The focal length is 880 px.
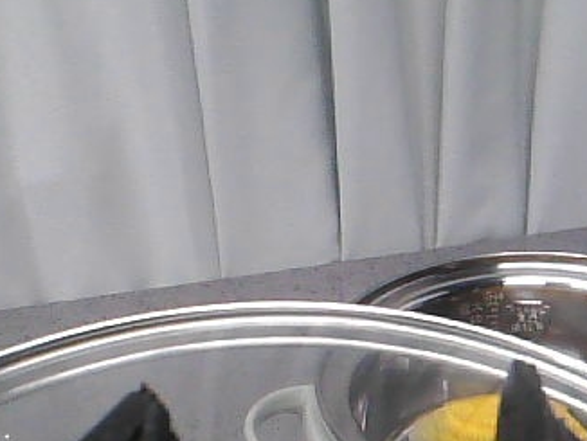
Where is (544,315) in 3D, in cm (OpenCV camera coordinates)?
(14.7, 5.6, 50.6)

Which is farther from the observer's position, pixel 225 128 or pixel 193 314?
pixel 225 128

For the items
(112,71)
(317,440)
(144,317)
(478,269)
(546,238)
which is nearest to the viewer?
(144,317)

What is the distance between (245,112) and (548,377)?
0.58 meters

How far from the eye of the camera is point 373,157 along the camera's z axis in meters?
0.79

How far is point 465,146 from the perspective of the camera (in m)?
0.81

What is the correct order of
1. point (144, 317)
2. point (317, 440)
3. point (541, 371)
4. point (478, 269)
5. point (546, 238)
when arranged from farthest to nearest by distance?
point (546, 238)
point (478, 269)
point (317, 440)
point (144, 317)
point (541, 371)

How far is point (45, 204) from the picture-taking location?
76.6 cm

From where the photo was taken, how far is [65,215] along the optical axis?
77.4 centimetres

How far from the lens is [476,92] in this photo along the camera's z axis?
789 millimetres

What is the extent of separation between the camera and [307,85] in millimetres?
758

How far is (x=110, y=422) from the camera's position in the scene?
0.11m

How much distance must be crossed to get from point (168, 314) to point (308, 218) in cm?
58.6

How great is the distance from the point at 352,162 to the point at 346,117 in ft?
0.14

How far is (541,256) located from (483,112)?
30.0cm

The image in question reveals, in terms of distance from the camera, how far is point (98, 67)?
2.380 feet

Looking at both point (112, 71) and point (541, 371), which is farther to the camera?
point (112, 71)

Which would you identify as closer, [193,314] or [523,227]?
[193,314]

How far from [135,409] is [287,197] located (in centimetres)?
68.5

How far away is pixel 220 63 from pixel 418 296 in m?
0.31

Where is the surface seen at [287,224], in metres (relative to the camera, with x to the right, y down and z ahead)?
(-0.006, 0.003, 0.808)

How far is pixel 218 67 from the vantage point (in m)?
0.73

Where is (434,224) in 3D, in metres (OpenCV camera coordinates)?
(0.136, 0.003, 0.843)
